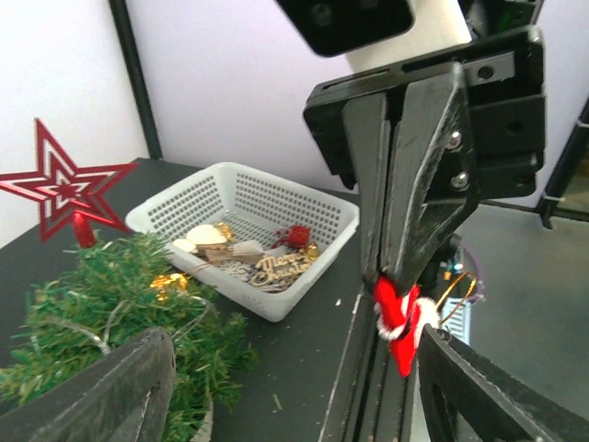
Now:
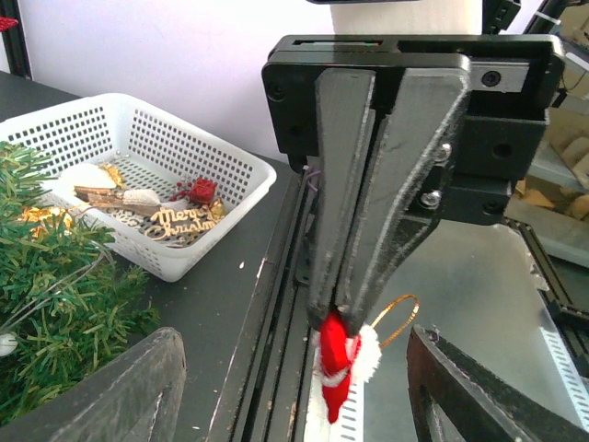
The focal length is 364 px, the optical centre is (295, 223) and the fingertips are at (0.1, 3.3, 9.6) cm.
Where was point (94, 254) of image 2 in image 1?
[201, 309]
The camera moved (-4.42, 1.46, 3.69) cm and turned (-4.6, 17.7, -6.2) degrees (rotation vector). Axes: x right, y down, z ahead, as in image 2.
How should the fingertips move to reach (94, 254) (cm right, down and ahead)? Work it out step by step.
Match in image 1: (201, 309)
Lens distortion: small
Without the rotation = (201, 309) rotated by (4.6, -17.7, 6.2) degrees = (60, 270)
Shift in x = 60 − 94 = -34 px
Pixels from centre = 60 − 295 = -235 px
Depth = (focal length × move right − pixels from centre × move ahead) ÷ shift = (364 × (-4.42) − (-235) × 3.69) ÷ (-34) = (-1608.88 − (-867.15)) ÷ (-34) = -741.73 ÷ (-34) = 21.8 cm
Right of the camera ≈ -12.2 cm
Down from the camera ≈ 1.9 cm
From the fingertips = (right, down, depth) − fingertips = (-12.2, 1.9, 21.8) − (0.1, 3.3, 9.6) = (-12.3, -1.4, 12.2) cm
Between the fingers? no
